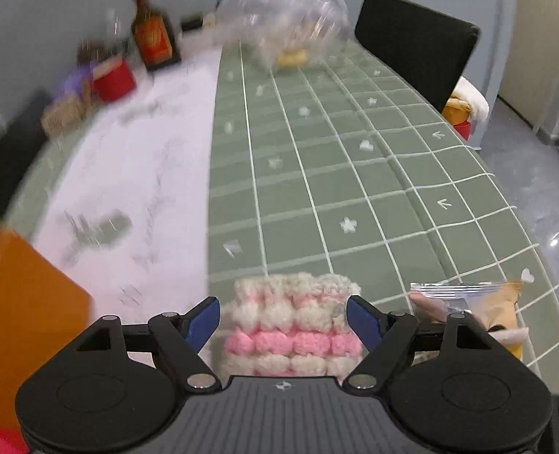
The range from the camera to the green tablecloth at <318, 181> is 10 inches.
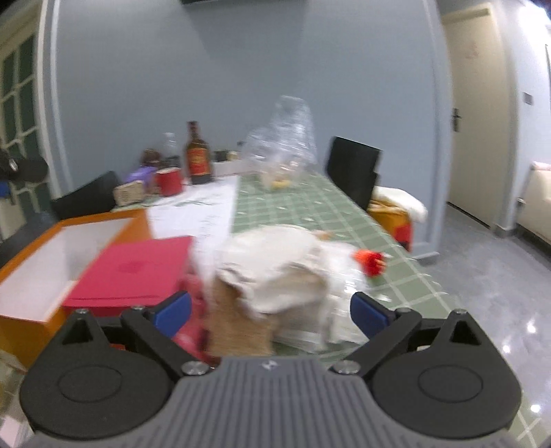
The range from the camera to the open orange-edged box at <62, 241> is 15 inches.
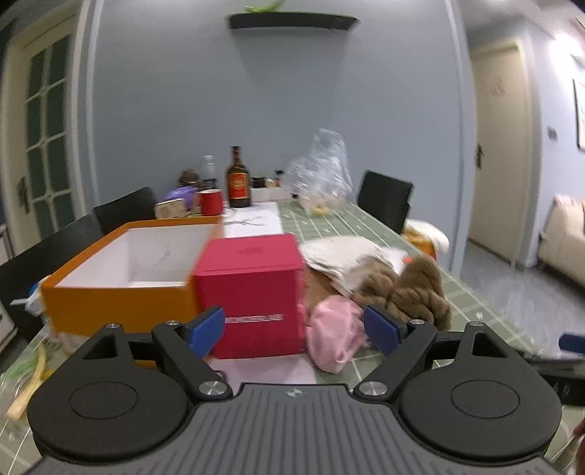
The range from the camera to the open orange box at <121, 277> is 18 inches.
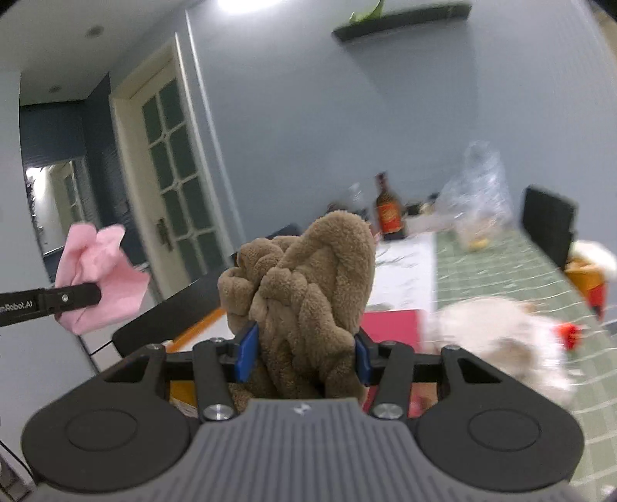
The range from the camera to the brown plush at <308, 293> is 5 inches.
